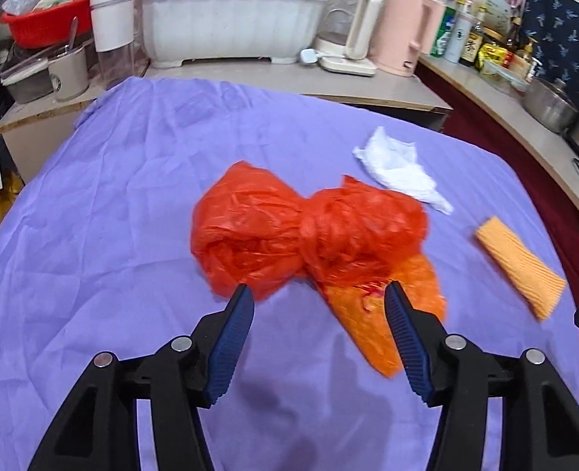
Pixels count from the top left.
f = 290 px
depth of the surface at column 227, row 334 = 0.09 m.
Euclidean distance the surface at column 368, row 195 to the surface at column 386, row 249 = 0.04 m.
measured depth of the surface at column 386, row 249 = 0.18 m.
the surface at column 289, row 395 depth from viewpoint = 0.16 m.
